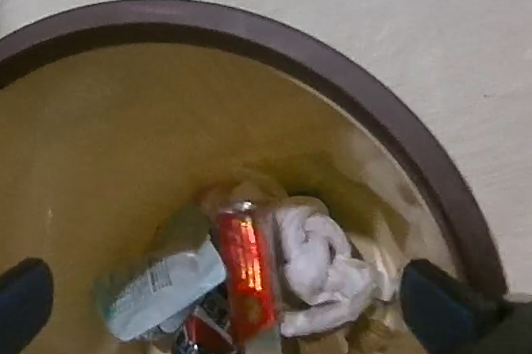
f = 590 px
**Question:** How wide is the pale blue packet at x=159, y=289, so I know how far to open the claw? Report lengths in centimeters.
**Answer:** Somewhere near 4.0 cm.

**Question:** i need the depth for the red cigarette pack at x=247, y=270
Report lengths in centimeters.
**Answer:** It's roughly 34.0 cm from the lens.

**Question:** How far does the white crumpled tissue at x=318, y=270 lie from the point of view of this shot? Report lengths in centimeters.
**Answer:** Around 33.2 cm.

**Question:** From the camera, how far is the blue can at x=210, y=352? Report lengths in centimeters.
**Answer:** Maybe 36.1 cm.

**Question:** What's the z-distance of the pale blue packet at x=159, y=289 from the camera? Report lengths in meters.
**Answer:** Roughly 0.361 m.

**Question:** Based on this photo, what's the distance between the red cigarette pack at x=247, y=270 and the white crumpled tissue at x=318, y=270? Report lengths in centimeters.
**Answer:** Just about 4.1 cm.

